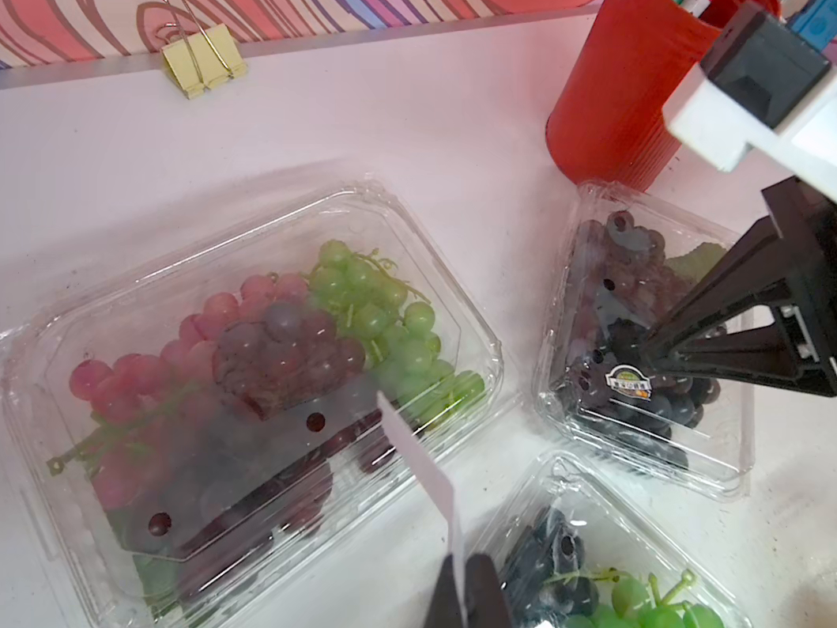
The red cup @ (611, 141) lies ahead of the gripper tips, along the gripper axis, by 35 centimetres.
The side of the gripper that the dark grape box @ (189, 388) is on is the left.
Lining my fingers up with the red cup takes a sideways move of 11 centimetres right.
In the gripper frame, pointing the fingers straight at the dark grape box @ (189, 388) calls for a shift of 13 centimetres left and 7 centimetres down.
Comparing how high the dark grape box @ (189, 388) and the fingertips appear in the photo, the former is higher.
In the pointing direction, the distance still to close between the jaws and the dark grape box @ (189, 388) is 15 centimetres.
